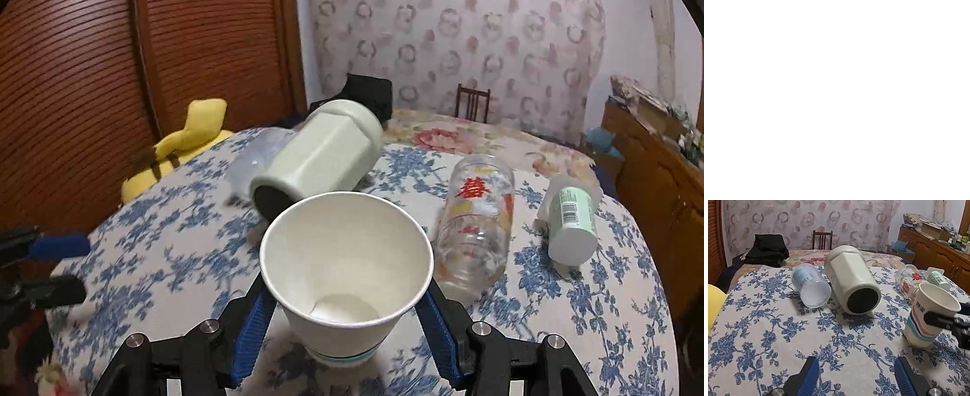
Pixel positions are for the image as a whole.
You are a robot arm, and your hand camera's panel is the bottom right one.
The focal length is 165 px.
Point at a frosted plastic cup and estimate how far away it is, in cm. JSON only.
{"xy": [811, 287], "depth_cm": 26.2}
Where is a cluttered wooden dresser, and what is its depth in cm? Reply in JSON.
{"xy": [948, 258], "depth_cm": 141.5}
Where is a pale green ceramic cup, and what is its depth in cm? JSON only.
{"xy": [851, 282], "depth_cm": 25.0}
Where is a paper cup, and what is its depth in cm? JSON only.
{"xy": [919, 323], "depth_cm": 22.5}
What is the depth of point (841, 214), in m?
1.76
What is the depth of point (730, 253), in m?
1.54
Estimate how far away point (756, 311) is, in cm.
25.6
